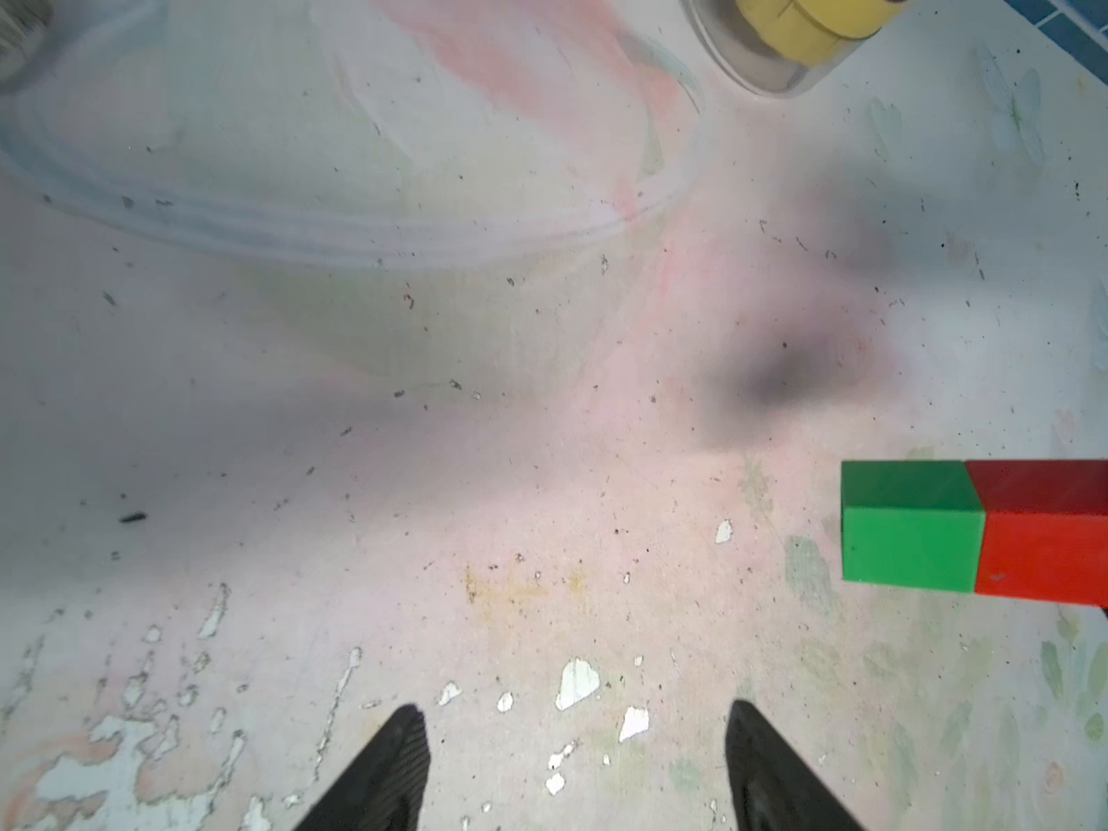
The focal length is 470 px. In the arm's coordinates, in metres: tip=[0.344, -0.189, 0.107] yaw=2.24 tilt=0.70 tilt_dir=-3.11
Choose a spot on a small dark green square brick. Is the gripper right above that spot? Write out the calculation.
Small dark green square brick: pixel (914, 514)
Spot straight below the gripper: (465, 604)
Gap right in the picture: about 0.119 m
Gap up in the picture: about 0.032 m
Picture right, in the arm's axes = (cos(yaw), sin(yaw)) = (cos(2.24), sin(2.24)) = (-0.620, 0.784)
Picture up, in the arm's axes = (-sin(yaw), cos(yaw)) = (-0.784, -0.620)
Move = gap right * picture right + gap up * picture up = 0.119 * (-0.620, 0.784) + 0.032 * (-0.784, -0.620) = (-0.099, 0.073) m
New position = tip + move = (0.344, -0.189) + (-0.099, 0.073) = (0.245, -0.116) m
Length of the move = sqrt((-0.099)^2 + 0.073^2) = 0.123 m
Lined up (within 0.02 m)? 0.123 >= 0.02, so no
